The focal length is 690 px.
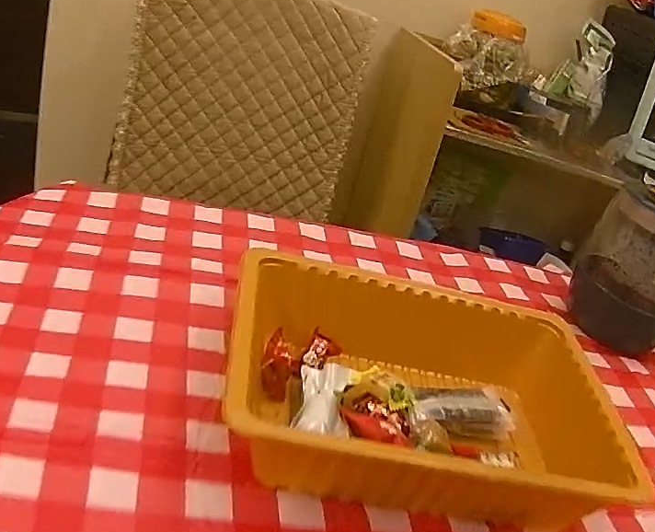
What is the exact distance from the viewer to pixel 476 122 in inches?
45.54

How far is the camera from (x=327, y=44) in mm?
1212

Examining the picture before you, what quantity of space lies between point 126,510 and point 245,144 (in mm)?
975

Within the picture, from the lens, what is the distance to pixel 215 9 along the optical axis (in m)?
1.146

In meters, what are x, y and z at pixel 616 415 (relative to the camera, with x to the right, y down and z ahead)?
(0.204, 0.096, 0.441)

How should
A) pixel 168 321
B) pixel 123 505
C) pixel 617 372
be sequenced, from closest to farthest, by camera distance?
pixel 123 505 < pixel 168 321 < pixel 617 372

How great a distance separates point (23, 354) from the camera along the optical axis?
432 millimetres

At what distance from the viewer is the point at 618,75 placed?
1312 millimetres

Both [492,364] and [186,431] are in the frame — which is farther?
[492,364]

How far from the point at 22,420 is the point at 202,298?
0.200 m

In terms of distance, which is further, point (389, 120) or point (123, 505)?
point (389, 120)

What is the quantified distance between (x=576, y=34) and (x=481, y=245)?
543 millimetres

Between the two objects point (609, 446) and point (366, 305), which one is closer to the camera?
point (609, 446)

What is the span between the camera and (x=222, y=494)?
37.3cm

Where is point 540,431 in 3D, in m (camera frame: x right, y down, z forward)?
(0.166, 0.121, 0.499)

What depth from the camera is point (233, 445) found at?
1.343 feet

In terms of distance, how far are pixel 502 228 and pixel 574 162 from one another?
1.319 ft

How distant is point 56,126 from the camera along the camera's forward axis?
1.419 metres

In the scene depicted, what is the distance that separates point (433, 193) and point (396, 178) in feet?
0.838

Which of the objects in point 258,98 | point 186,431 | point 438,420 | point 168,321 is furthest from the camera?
point 258,98

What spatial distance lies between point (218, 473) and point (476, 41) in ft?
3.712

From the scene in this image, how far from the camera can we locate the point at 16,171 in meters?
2.449

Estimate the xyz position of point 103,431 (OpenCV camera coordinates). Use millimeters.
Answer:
(-134, 97, 387)
